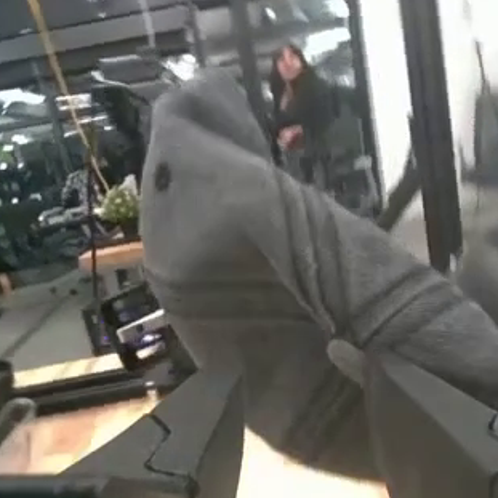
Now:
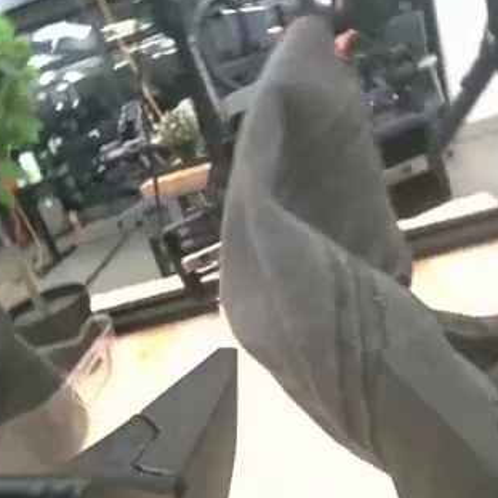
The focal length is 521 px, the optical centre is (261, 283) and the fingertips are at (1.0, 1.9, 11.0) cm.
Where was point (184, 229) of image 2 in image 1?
[120, 303]
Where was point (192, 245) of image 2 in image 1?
[127, 319]
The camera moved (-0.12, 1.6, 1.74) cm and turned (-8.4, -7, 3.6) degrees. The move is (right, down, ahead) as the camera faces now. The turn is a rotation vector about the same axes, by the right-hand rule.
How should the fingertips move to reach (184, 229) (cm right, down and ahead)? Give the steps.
Same point in image 1: (120, 303)
Lens distortion: small
Without the rotation = (120, 303) rotated by (8.4, 7, -3.6) degrees = (185, 233)
Shift in y = 233 − 229 = 4 px, too small to triangulate
Estimated depth ≈ 35.6 cm
Right of the camera = (x − centre x) × depth / focal length = (184 − 261) × 35.6 / 521 = -5.3 cm
Down from the camera = (y − centre y) × depth / focal length = (229 − 283) × 35.6 / 521 = -3.7 cm
Offset = (right, down, depth) − fingertips = (-5.3, -3.7, 35.6) − (1.0, 1.9, 11.0) = (-6.3, -5.6, 24.6) cm
If I closed now, would that point be between the fingertips? no
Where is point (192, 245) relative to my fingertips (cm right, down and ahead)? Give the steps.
Same point in image 1: (127, 319)
Lens distortion: small
Without the rotation = (127, 319) rotated by (8.4, 7, -3.6) degrees = (193, 249)
Shift in y = 249 − 245 = 4 px, too small to triangulate
Estimated depth ≈ 35.8 cm
Right of the camera = (x − centre x) × depth / focal length = (192 − 261) × 35.8 / 521 = -4.7 cm
Down from the camera = (y − centre y) × depth / focal length = (245 − 283) × 35.8 / 521 = -2.6 cm
Offset = (right, down, depth) − fingertips = (-4.7, -2.6, 35.8) − (1.0, 1.9, 11.0) = (-5.7, -4.5, 24.8) cm
If I closed now, would that point be between the fingertips? no
